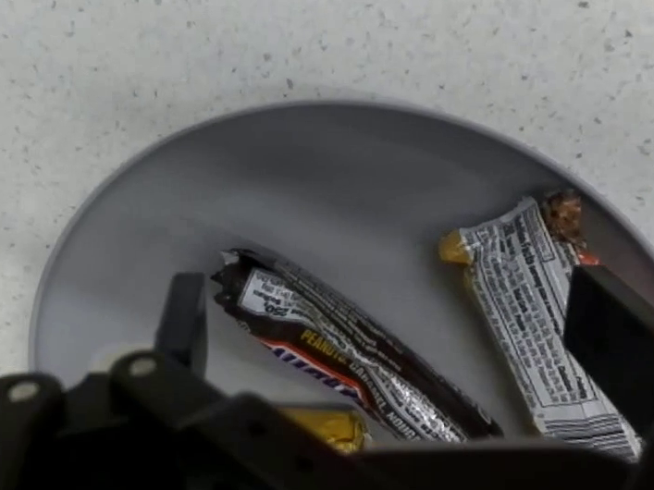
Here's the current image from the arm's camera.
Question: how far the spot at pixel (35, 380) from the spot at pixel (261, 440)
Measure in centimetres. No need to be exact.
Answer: Roughly 4 cm

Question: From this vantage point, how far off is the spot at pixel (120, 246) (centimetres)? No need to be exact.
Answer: Roughly 26 cm

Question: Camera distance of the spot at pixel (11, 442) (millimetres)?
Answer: Roughly 91 mm

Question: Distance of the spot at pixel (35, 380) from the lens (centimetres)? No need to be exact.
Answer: Roughly 11 cm

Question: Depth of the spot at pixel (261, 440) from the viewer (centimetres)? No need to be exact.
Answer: Roughly 9 cm

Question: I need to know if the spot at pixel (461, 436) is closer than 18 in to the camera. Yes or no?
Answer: Yes

